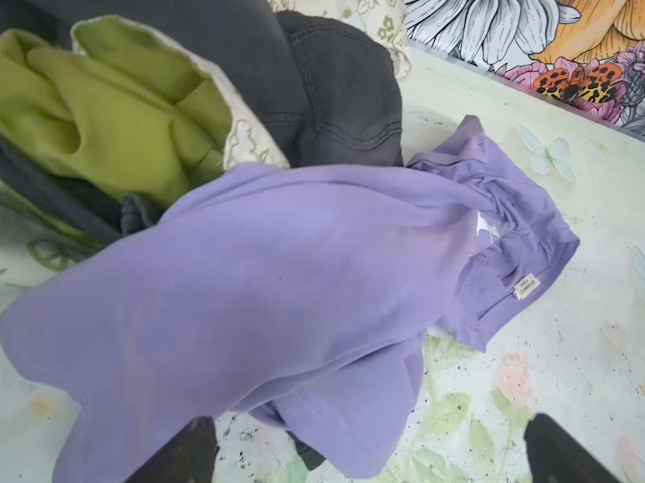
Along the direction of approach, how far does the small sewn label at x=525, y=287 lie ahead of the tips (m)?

0.273 m

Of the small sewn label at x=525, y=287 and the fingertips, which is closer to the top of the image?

the small sewn label at x=525, y=287

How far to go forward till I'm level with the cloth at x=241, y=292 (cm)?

7.2 cm

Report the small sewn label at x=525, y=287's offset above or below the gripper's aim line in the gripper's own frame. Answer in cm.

down by 13.6 cm

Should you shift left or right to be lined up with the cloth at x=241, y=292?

left

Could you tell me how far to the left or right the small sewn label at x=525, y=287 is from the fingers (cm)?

right by 18.3 cm

